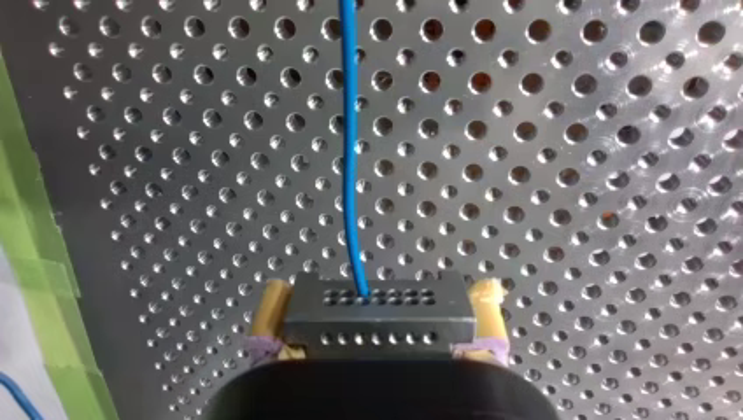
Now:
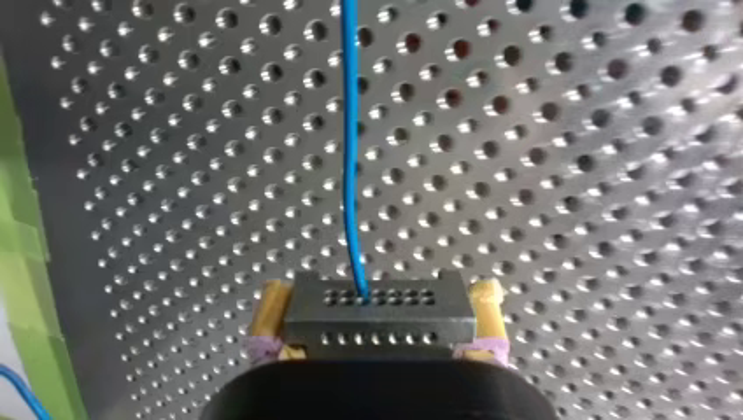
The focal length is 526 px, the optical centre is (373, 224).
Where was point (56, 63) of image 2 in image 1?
[69, 94]
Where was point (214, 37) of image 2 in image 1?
[226, 48]
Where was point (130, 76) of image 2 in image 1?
[144, 97]
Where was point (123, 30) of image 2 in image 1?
[133, 51]
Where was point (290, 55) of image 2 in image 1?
[307, 56]
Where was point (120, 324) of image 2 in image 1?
[157, 353]
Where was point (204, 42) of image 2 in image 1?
[217, 54]
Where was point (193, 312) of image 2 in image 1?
[231, 332]
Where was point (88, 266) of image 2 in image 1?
[120, 297]
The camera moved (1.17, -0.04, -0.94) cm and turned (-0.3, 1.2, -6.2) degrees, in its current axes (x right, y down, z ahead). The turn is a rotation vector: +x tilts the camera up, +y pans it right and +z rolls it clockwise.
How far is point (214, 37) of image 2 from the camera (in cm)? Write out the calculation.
Match in image 1: (226, 48)
Lens distortion: small
Corrected for the turn = (226, 48) rotated by (0.3, -1.2, 6.2) degrees = (234, 28)
Parallax in x = 234 - 214 = 20 px
Pixels from centre = 234 - 373 = -139 px
Depth = (focal length * move right - pixels from centre * move ahead) / parallax = (526 * 1.17 - (-139) * (-0.94)) / 20 = (615.42 - 130.66) / 20 = 484.76 / 20 = 24.2 cm
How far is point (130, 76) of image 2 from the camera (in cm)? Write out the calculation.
Match in image 1: (144, 97)
Lens distortion: small
Corrected for the turn = (144, 97) rotated by (0.3, -1.2, 6.2) degrees = (146, 68)
Parallax in x = 146 - 130 = 16 px
Pixels from centre = 146 - 373 = -227 px
Depth = (focal length * move right - pixels from centre * move ahead) / parallax = (526 * 1.17 - (-227) * (-0.94)) / 16 = (615.42 - 213.38) / 16 = 402.04 / 16 = 25.1 cm
